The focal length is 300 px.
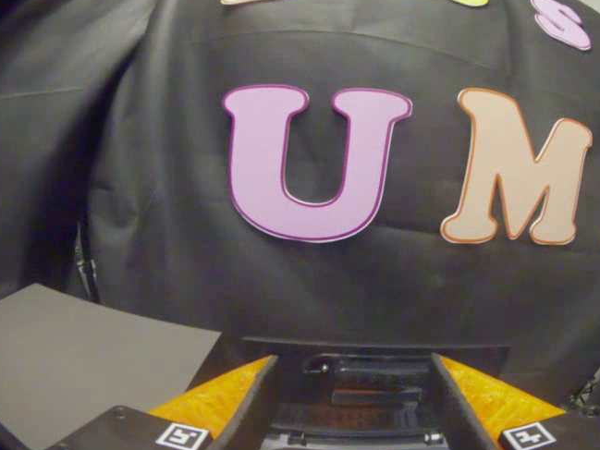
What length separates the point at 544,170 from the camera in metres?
0.41

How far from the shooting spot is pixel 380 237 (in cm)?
47.6

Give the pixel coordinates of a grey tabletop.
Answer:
[62, 362]

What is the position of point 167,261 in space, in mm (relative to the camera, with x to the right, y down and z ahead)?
(-247, 70, 520)

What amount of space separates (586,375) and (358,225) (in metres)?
0.95

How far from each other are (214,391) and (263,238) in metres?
0.40

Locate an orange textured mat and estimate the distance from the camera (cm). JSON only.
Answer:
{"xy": [209, 399], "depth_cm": 9.6}

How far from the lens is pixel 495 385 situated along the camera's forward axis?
0.09 metres

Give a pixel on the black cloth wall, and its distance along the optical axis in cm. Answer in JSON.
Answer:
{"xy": [357, 288], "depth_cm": 50.0}

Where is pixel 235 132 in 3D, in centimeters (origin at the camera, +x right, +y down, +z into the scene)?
(-10.8, -16.7, 45.6)

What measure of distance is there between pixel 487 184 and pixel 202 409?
511 millimetres

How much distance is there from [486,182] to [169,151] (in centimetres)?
53.7

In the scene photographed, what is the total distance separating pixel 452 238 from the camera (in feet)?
1.51

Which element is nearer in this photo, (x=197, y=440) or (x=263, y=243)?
(x=197, y=440)

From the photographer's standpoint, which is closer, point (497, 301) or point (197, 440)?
point (197, 440)

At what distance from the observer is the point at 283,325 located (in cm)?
53.3

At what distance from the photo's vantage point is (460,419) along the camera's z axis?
7.4 centimetres

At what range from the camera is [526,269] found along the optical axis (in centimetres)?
45.8

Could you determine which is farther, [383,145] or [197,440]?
[383,145]

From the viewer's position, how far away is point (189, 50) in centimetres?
43.6
